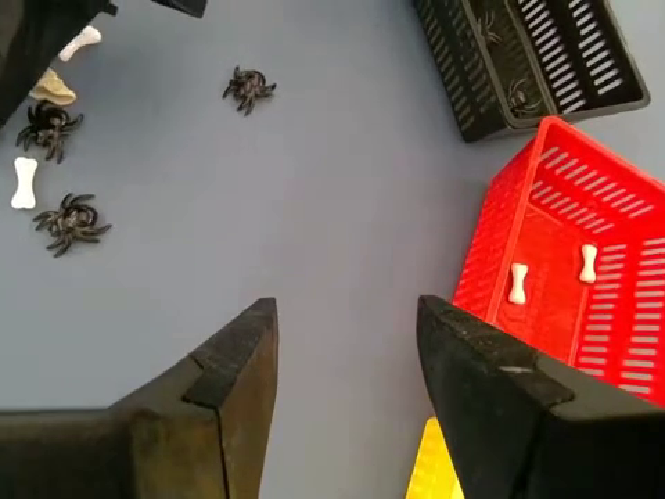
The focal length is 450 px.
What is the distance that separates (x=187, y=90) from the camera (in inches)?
9.65

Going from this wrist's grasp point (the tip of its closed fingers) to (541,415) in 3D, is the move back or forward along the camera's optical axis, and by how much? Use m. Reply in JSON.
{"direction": "back", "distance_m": 0.048}

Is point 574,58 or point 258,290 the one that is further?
point 574,58

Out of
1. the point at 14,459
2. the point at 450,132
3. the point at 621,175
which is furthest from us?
the point at 450,132

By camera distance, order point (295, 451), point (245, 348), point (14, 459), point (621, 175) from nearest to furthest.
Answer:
point (14, 459), point (245, 348), point (295, 451), point (621, 175)

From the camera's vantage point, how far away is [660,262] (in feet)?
0.895

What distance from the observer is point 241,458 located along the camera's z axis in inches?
2.74

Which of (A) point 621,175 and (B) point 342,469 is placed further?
(A) point 621,175

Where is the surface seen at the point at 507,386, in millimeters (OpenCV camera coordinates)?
(26, 21, 70)

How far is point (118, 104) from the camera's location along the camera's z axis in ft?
0.757

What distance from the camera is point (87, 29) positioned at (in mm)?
232

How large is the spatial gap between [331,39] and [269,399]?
25.5 cm

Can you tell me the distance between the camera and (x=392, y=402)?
242mm

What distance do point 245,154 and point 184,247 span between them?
0.063m

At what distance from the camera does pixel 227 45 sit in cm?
26.0

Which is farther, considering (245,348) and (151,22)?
(151,22)

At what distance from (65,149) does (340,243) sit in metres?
0.150

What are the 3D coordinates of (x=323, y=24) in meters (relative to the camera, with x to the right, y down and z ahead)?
(-0.006, -0.144, 0.286)

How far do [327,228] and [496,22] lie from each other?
210 mm

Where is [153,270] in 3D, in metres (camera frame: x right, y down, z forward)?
(-0.089, 0.011, 0.217)

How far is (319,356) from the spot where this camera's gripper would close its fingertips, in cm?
13.1

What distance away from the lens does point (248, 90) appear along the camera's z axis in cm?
25.5

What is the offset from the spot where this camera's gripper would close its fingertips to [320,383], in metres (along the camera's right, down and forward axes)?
(-0.010, 0.051, 0.122)

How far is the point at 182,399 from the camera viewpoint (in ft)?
0.194

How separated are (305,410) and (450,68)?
0.723 ft

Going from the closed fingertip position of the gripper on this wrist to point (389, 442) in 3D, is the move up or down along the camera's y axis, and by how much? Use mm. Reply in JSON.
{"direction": "down", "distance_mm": 82}

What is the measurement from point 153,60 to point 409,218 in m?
0.171
